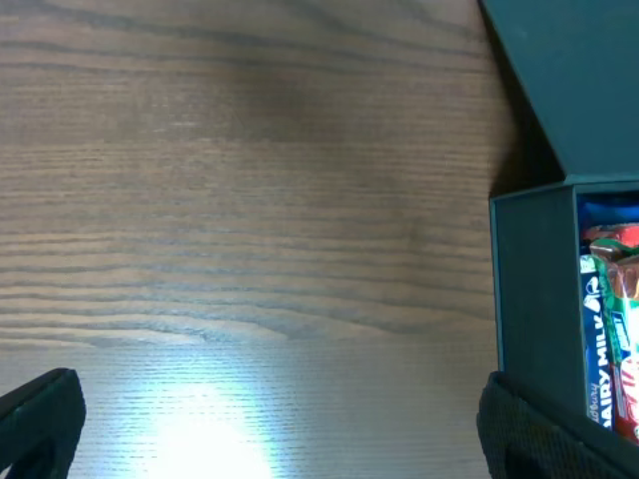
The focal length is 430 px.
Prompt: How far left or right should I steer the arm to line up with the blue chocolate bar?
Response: 194 mm to the right

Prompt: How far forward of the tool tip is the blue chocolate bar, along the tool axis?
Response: 131 mm

